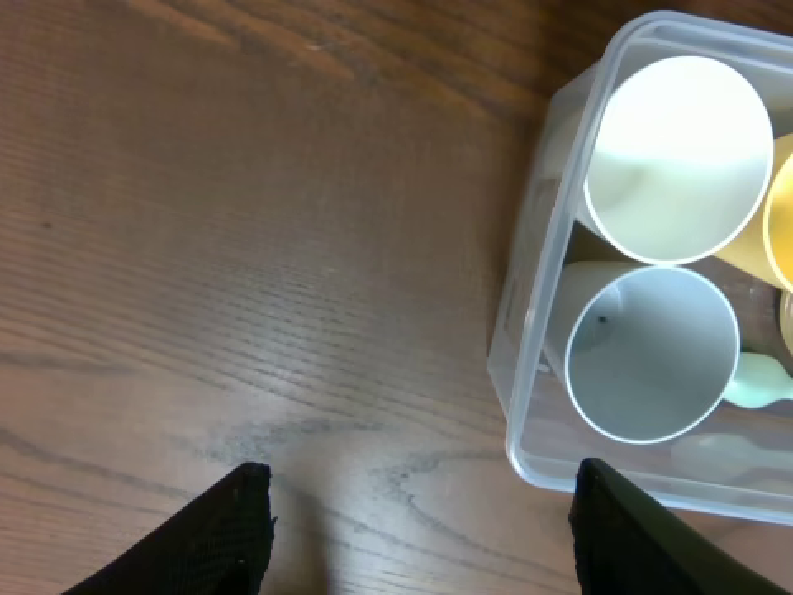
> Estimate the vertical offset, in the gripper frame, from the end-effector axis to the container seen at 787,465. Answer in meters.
It's 0.176 m down.
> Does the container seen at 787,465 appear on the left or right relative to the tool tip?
Right!
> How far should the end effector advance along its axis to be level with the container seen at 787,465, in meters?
Estimated 0.191 m.
